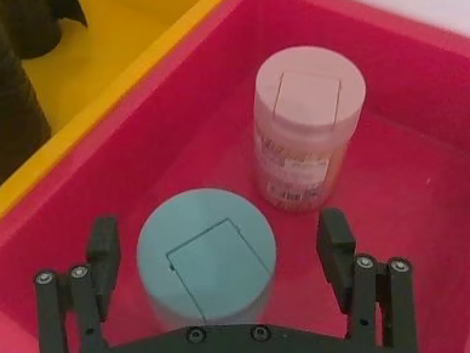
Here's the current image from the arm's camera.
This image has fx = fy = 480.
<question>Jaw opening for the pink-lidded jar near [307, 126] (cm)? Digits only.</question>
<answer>4.6</answer>
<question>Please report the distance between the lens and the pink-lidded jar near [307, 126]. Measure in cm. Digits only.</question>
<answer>20.5</answer>
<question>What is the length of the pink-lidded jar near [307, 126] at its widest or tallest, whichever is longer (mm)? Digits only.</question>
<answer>87</answer>
